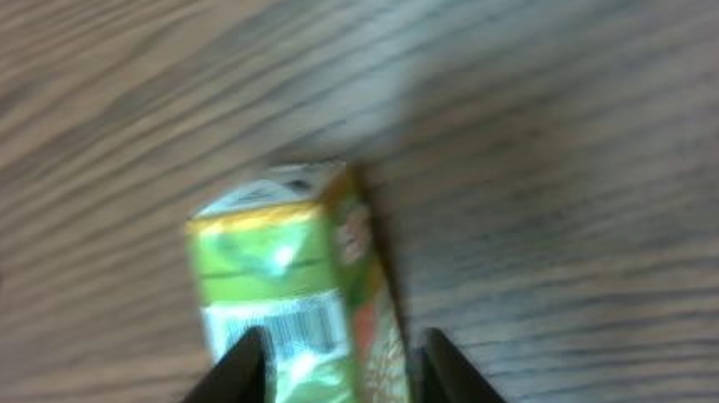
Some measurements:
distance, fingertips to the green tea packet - 4 centimetres
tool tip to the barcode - 4 centimetres
